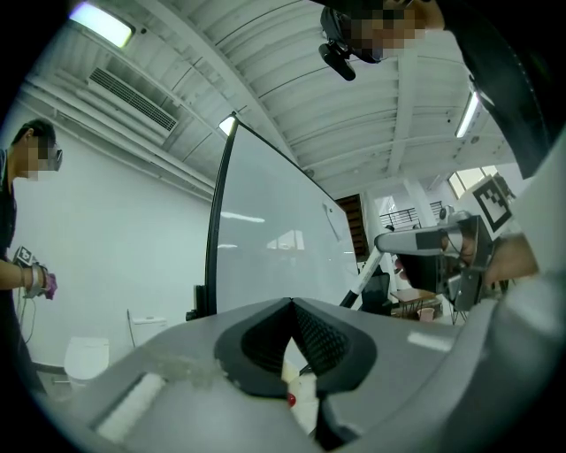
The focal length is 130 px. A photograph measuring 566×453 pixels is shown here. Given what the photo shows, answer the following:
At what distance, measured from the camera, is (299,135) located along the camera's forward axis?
1.630 m

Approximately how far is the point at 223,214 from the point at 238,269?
0.132m

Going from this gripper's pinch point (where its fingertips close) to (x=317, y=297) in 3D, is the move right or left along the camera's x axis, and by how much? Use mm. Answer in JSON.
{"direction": "right", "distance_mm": 122}

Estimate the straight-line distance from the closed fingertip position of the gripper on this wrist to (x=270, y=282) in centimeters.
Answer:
25.9

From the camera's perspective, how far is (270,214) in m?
0.423

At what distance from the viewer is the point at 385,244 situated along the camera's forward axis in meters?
0.144

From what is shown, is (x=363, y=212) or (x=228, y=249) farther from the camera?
(x=363, y=212)

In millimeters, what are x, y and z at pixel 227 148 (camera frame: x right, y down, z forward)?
(-175, -246, 355)

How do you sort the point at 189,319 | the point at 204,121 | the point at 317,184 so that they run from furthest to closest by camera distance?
the point at 204,121 → the point at 317,184 → the point at 189,319

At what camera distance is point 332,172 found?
2.311 meters

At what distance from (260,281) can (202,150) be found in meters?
2.246

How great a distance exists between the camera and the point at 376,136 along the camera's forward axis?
156.4 centimetres

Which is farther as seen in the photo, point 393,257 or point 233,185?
point 393,257

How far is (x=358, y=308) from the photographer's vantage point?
913mm

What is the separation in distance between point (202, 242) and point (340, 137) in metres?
2.714

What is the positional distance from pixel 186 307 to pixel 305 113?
10.096 feet

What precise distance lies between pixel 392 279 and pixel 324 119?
260.3 centimetres

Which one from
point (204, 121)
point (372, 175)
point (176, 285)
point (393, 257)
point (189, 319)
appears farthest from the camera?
point (372, 175)

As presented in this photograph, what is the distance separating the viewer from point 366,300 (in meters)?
1.642

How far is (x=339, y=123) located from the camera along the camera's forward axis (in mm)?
1440

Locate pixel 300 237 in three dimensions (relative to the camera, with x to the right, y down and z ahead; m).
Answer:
(0.060, 0.036, 0.522)

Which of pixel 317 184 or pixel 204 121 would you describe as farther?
pixel 204 121

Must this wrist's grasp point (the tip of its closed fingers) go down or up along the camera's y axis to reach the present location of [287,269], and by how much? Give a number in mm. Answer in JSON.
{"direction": "down", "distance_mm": 78}

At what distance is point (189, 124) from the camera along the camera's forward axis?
125.9 centimetres

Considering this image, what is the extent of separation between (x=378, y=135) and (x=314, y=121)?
1043 mm

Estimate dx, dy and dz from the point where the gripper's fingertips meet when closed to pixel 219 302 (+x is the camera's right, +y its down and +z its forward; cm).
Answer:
(-13.7, 9.3, 12.0)

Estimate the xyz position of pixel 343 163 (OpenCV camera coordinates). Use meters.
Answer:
(1.032, -1.152, 2.109)
